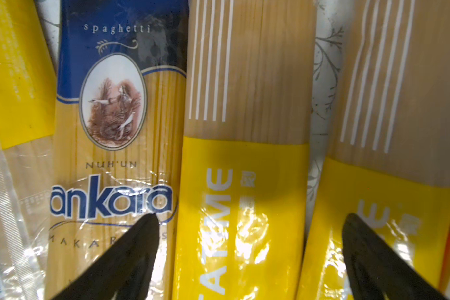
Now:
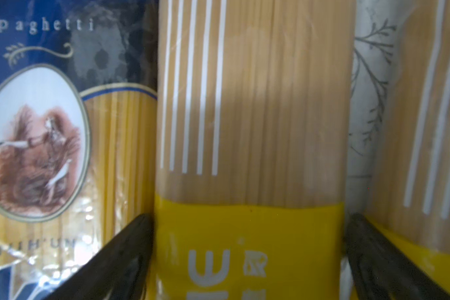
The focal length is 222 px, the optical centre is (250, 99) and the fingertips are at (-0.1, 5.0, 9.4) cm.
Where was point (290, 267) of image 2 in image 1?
[270, 181]
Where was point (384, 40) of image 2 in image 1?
[340, 40]
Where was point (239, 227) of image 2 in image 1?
[238, 154]
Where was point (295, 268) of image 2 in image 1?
[274, 182]
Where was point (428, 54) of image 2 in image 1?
[357, 47]
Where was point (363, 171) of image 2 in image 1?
[325, 130]
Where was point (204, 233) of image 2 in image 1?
[216, 158]
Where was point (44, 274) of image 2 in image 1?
[116, 183]
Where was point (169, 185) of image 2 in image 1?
[195, 128]
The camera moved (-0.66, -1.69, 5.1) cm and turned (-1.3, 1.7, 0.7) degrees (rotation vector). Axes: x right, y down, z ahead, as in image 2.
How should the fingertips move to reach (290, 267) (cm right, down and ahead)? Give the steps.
Match in image 1: (270, 181)
Lens distortion: small
Without the rotation = (270, 181) rotated by (1.3, -1.7, -0.7) degrees = (264, 175)
Parallax in y = 175 − 267 = -92 px
Pixels from centre = 175 − 99 = 76 px
Depth = (focal length × move down − pixels from centre × move ahead) / parallax = (222 × (-1.69) − 76 × 5.1) / (-92) = (-375.18 − 387.6) / (-92) = -762.78 / (-92) = 8.3 cm
Right of the camera ≈ 1.5 cm
Down from the camera ≈ 5.9 cm
Offset = (right, down, depth) − fingertips = (1.5, 5.9, 8.3) − (-0.1, 5.0, 9.4) = (1.6, 0.9, -1.1) cm
Between the fingers? yes
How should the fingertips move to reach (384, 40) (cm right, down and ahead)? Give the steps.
Match in image 1: (340, 40)
Lens distortion: small
Without the rotation = (340, 40) rotated by (1.3, -1.7, -0.7) degrees = (332, 34)
Parallax in x = 332 − 384 = -52 px
Pixels from centre = 332 − 250 = 82 px
Depth = (focal length × move right − pixels from centre × move ahead) / parallax = (222 × (-0.66) − 82 × 5.1) / (-52) = (-146.52 − 418.2) / (-52) = -564.72 / (-52) = 10.9 cm
Right of the camera ≈ 6.6 cm
Down from the camera ≈ -2.7 cm
Offset = (right, down, depth) − fingertips = (6.6, -2.7, 10.9) − (-0.1, 5.0, 9.4) = (6.7, -7.7, 1.5) cm
Between the fingers? no
